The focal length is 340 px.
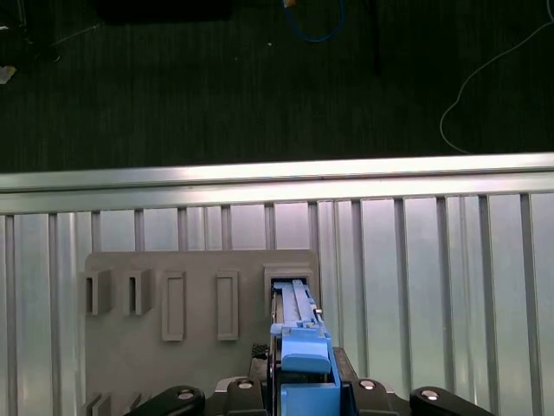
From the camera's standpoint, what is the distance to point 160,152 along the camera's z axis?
109.7 centimetres

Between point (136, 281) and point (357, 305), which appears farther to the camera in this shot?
point (357, 305)

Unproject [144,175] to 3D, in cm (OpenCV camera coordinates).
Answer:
(-12.1, -3.3, 31.1)

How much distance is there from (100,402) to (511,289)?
379 millimetres

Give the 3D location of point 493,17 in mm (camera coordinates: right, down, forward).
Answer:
(742, -666, 1161)

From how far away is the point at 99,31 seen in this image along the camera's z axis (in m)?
1.11

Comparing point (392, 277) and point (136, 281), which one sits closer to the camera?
point (136, 281)

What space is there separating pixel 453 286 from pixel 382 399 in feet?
0.82

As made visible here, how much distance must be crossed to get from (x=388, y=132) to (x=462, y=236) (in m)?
0.88

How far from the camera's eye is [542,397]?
311 mm

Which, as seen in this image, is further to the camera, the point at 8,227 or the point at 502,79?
the point at 502,79

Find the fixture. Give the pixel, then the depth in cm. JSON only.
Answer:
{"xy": [199, 276], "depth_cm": 30.1}

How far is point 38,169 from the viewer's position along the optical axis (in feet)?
3.61

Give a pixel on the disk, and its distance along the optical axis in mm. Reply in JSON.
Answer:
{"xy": [298, 347], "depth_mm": 127}

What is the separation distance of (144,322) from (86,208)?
116 mm

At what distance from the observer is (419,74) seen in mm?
1138

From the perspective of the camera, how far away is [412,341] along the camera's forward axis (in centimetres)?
31.2

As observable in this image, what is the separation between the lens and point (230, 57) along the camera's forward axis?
3.675ft

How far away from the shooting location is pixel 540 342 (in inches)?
12.28
